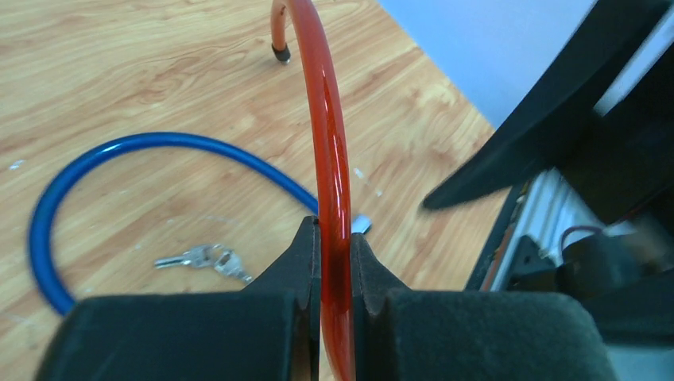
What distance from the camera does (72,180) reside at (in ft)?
0.80

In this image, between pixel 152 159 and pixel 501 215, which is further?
pixel 501 215

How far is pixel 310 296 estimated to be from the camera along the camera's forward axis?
7.8 cm

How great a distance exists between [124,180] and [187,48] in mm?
158

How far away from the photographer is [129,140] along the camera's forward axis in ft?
0.89

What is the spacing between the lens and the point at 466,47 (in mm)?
593

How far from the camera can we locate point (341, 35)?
1.559 feet

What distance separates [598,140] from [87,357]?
0.620 ft

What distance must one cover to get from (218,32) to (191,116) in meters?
0.12

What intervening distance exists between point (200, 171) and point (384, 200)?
7.66 inches

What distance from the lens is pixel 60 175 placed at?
23.9cm

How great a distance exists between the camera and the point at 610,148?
0.15 meters

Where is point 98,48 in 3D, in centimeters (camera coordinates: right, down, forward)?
(-21.7, -12.9, 30.0)

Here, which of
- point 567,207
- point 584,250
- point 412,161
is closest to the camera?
point 584,250

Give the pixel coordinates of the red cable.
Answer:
[330, 159]

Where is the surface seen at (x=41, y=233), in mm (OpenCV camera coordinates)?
(-197, 26, 222)

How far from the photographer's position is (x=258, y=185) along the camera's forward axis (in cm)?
32.1

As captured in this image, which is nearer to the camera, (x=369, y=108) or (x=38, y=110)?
(x=38, y=110)
